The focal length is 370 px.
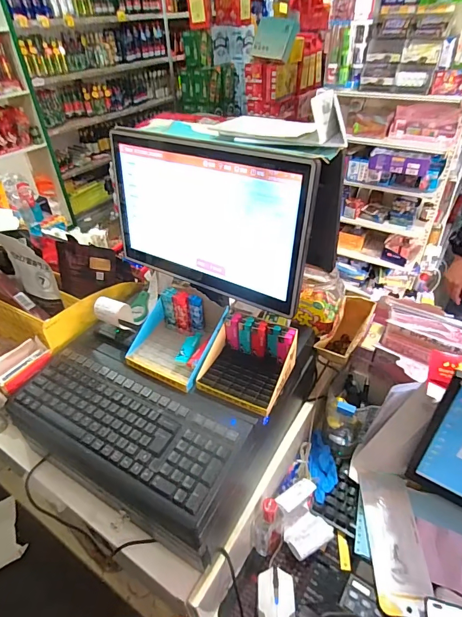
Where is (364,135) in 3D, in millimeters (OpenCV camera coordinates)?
(708, -921, 1976)

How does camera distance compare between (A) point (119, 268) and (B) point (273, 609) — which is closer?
(B) point (273, 609)

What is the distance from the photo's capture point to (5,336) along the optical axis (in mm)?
878

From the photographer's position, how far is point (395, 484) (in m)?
0.742

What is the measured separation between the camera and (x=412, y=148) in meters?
1.845

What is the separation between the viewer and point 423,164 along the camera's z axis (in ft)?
5.978

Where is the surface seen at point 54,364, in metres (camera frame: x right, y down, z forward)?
(-0.322, 0.102, 0.676)

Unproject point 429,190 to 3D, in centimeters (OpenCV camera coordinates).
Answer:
(104.5, -62.2, 195.6)

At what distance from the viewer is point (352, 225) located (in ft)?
7.648

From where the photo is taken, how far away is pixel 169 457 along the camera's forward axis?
0.528 m

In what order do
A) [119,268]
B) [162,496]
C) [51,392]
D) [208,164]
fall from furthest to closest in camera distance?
1. [119,268]
2. [51,392]
3. [208,164]
4. [162,496]

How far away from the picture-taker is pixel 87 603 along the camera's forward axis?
142.3cm

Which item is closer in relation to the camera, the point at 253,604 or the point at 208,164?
the point at 208,164

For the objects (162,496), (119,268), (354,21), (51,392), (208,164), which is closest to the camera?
(162,496)

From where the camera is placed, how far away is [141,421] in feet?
1.876

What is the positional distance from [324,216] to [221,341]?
0.270m

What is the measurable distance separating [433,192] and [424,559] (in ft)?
6.027

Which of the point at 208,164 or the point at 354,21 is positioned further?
the point at 354,21

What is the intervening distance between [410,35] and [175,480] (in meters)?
2.067

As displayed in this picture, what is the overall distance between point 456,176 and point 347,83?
85.3 centimetres

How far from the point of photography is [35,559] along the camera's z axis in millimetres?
1459

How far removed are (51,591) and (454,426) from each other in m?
1.603

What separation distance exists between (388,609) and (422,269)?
2.213 m
